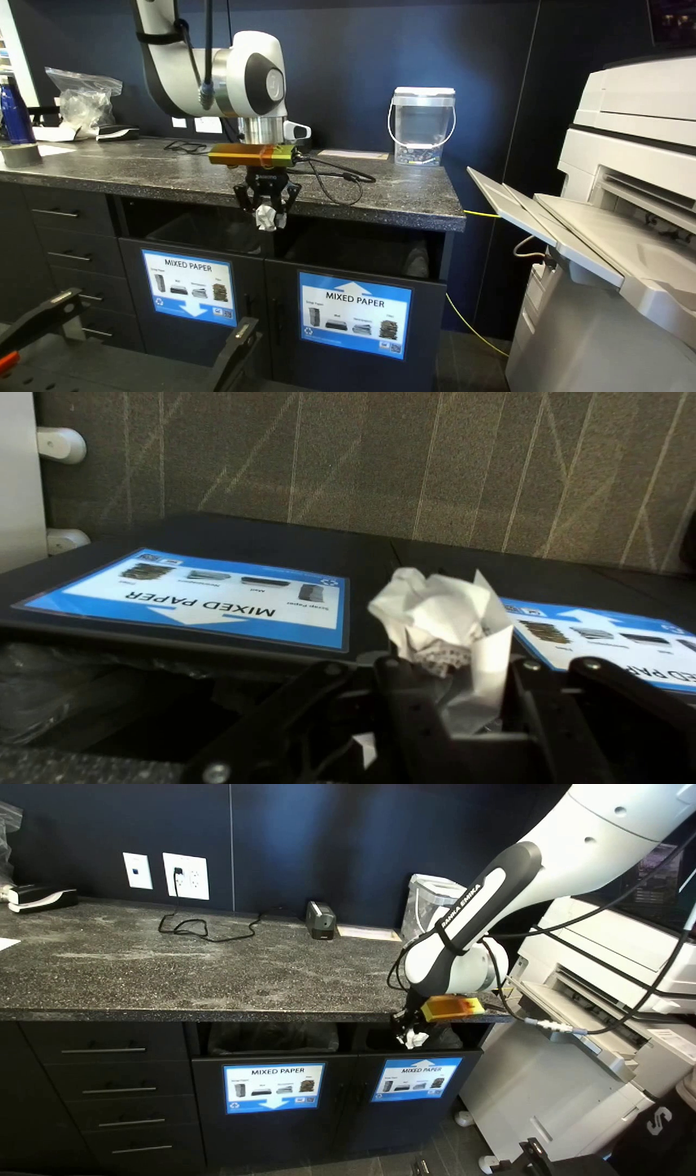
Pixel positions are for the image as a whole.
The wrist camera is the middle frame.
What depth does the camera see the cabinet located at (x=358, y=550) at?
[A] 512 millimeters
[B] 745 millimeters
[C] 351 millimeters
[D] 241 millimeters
B
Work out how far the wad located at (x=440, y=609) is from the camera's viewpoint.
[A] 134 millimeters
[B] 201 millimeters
A
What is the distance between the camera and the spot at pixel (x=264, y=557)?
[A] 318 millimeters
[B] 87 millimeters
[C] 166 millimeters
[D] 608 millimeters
D
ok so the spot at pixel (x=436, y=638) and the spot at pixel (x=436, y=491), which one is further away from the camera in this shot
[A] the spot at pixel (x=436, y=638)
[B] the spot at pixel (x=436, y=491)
B
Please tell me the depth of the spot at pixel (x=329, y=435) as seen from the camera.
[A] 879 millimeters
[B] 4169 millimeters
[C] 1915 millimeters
A
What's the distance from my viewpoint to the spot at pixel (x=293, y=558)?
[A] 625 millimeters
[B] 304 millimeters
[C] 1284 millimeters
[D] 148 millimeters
A
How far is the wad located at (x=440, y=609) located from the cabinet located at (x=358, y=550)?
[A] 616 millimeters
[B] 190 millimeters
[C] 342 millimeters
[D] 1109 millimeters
A
